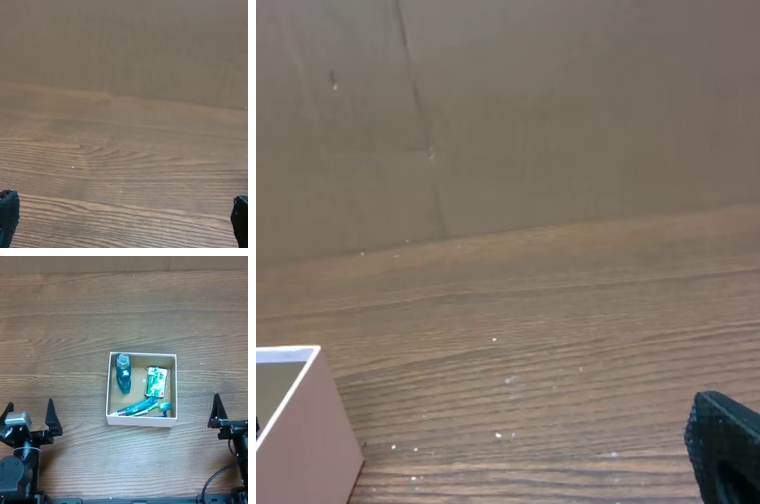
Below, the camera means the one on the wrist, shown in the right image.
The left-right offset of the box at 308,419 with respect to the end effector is 8.9 cm left.
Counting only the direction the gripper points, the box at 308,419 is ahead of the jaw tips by 12.0 cm.
